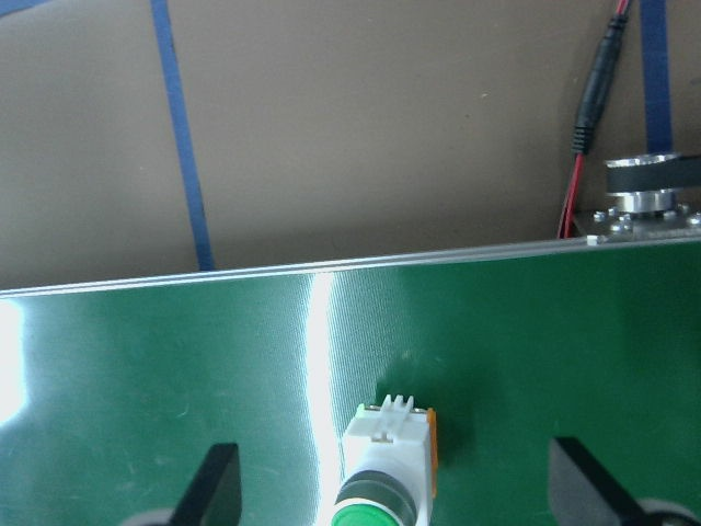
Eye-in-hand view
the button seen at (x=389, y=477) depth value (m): 0.190
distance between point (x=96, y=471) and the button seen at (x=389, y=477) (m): 0.176
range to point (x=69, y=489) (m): 0.280
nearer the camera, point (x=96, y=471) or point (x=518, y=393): point (x=518, y=393)
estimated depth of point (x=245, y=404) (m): 0.239
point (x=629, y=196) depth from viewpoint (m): 0.196
